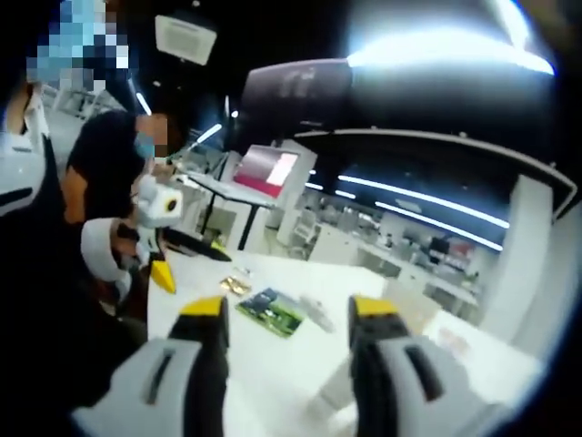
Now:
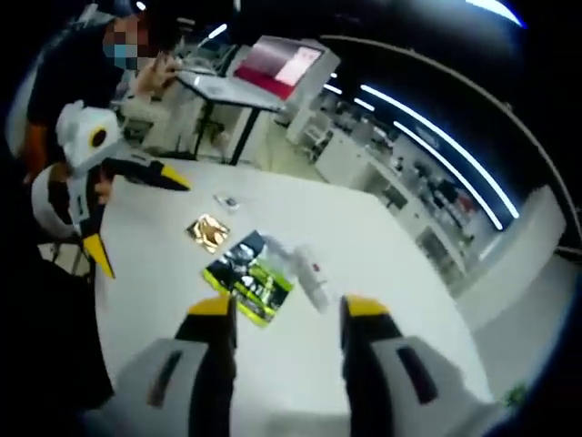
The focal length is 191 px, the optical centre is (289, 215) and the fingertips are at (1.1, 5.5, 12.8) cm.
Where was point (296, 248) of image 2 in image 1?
[301, 296]
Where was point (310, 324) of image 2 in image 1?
[321, 342]
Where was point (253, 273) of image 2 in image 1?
[272, 309]
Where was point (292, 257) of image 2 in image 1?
[299, 303]
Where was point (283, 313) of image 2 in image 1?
[298, 334]
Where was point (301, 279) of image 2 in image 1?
[309, 314]
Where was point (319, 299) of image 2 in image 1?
[326, 325]
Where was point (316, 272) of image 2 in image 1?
[319, 307]
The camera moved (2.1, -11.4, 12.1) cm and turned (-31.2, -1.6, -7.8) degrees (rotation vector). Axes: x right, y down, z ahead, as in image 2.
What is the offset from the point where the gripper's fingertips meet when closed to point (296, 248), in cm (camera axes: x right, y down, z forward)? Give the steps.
In image 1: (301, 296)
Lens distortion: too large to triangulate
Depth ≈ 34.0 cm
Right of the camera ≈ 1.4 cm
Down from the camera ≈ 5.8 cm
From the fingertips = (right, down, depth) - fingertips = (1.4, 5.8, 34.0) - (1.1, 5.5, 12.8) = (0.3, 0.3, 21.2) cm
Between the fingers? no
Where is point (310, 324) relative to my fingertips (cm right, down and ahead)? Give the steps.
In image 1: (321, 342)
Lens distortion: too large to triangulate
Depth ≈ 26.1 cm
Right of the camera ≈ 3.3 cm
Down from the camera ≈ 16.9 cm
From the fingertips = (right, down, depth) - fingertips = (3.3, 16.9, 26.1) - (1.1, 5.5, 12.8) = (2.2, 11.4, 13.3) cm
Between the fingers? no
